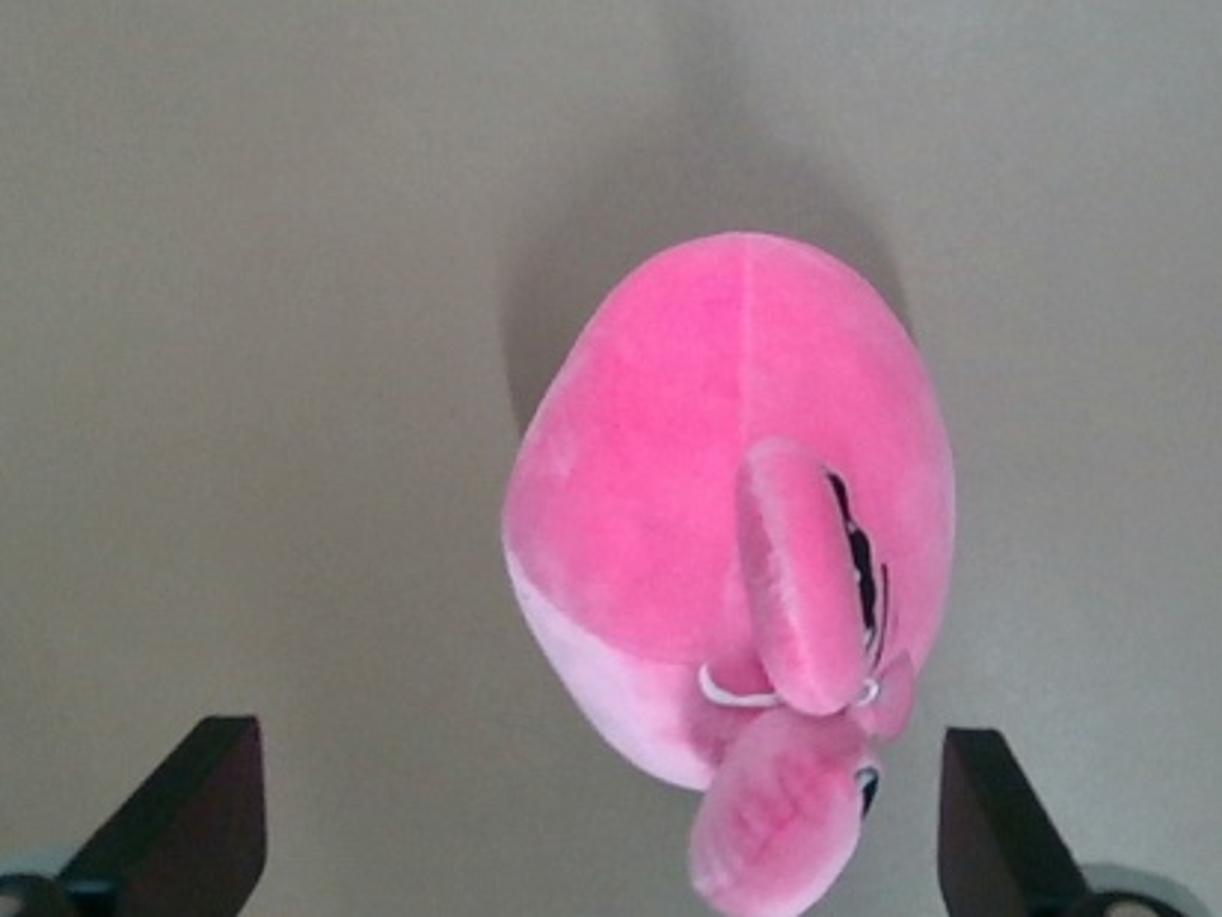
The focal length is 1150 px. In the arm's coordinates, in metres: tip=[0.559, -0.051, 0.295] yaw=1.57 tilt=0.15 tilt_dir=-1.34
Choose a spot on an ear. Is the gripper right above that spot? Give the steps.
Ear: at (796, 556)
Spot straight below the gripper: (709, 549)
Offset right in the image ~ 0.023 m
Offset up in the image ~ 0.007 m
Image right, in the arm's axes = (cos(yaw), sin(yaw)) = (cos(1.57), sin(1.57)) = (0.001, 1.000)
Image up, in the arm's axes = (-sin(yaw), cos(yaw)) = (-1.000, 0.001)
Move = offset right * image right + offset up * image up = 0.023 * (0.001, 1.000) + 0.007 * (-1.000, 0.001) = (-0.007, 0.023) m
Target = tip + move = (0.559, -0.051) + (-0.007, 0.023) = (0.552, -0.028) m
Length of the move = sqrt((-0.007)**2 + 0.023**2) = 0.024 m
Lined up (within 0.02 m)? 0.024 >= 0.02, so no
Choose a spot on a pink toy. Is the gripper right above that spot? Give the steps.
Pink toy: at (731, 511)
Spot straight below the gripper: (709, 549)
Offset right in the image ~ 0.005 m
Offset up in the image ~ 0.010 m
Image right, in the arm's axes = (cos(yaw), sin(yaw)) = (cos(1.57), sin(1.57)) = (0.001, 1.000)
Image up, in the arm's axes = (-sin(yaw), cos(yaw)) = (-1.000, 0.001)
Move = offset right * image right + offset up * image up = 0.005 * (0.001, 1.000) + 0.010 * (-1.000, 0.001) = (-0.010, 0.005) m
Target = tip + move = (0.559, -0.051) + (-0.010, 0.005) = (0.549, -0.046) m
Length of the move = sqrt((-0.010)**2 + 0.005**2) = 0.011 m
Lined up (within 0.02 m)? 0.011 < 0.02, so yes
